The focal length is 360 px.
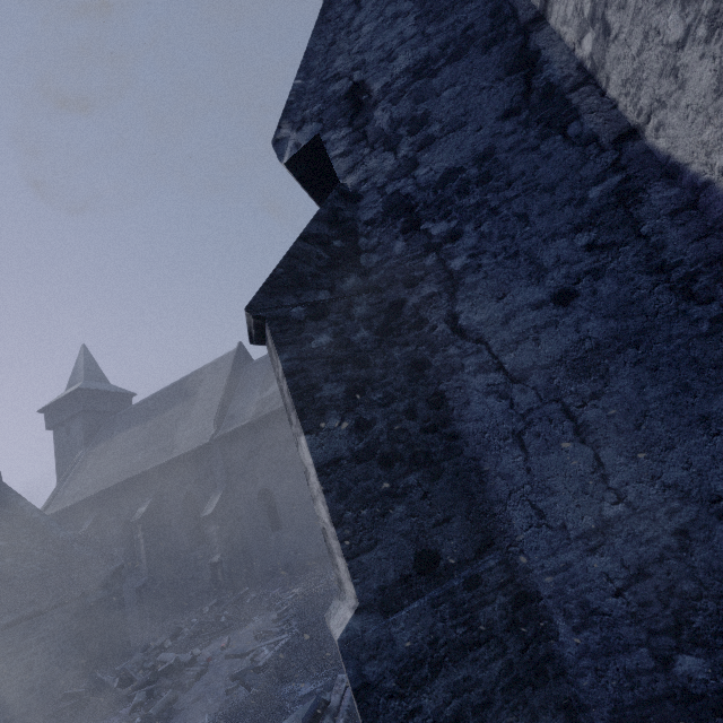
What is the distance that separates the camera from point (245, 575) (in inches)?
624

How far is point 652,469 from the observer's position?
2.59m

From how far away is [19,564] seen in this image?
12.4 meters

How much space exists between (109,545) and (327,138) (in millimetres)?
23196

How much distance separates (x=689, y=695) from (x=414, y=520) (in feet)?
6.58

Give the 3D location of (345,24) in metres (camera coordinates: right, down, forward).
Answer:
(-0.19, -4.00, 4.29)

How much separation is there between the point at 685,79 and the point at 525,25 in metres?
1.88

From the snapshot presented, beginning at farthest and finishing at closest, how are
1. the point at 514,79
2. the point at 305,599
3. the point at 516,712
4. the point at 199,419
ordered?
the point at 199,419
the point at 305,599
the point at 514,79
the point at 516,712

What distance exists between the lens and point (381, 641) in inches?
94.7

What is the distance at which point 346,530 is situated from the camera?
262 cm

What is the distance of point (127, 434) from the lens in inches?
907

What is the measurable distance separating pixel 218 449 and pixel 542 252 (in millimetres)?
17593

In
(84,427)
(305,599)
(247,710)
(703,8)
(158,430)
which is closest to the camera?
(703,8)

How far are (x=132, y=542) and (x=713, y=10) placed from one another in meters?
24.8

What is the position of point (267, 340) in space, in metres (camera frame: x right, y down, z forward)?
(-0.91, -0.20, 3.47)

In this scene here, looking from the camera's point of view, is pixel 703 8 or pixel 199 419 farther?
pixel 199 419

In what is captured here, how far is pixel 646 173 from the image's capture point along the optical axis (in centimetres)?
290

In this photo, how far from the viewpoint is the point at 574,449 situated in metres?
2.79

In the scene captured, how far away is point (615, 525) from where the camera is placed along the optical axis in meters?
2.62

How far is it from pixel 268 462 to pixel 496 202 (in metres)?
15.9

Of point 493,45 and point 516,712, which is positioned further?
point 493,45

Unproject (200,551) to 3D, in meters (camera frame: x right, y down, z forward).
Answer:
(-7.56, 8.94, 16.98)
